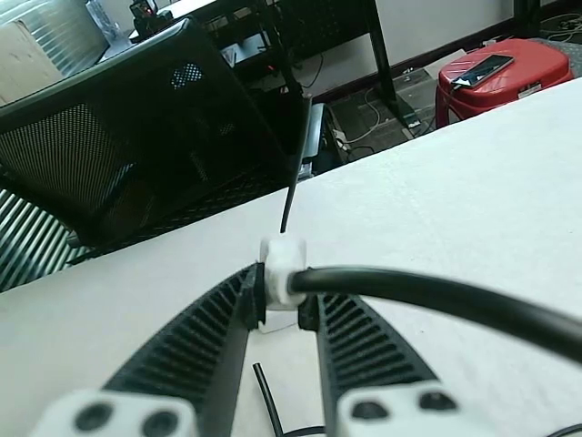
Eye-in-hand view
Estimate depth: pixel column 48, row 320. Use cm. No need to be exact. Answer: 45cm.
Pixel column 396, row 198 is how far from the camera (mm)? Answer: 408mm.
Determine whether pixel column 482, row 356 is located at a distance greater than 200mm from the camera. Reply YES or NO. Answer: YES.
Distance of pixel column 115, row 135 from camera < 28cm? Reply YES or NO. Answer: NO.
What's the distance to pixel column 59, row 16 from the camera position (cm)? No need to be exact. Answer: 152cm.
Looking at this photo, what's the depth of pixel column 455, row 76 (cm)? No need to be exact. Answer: 126cm.
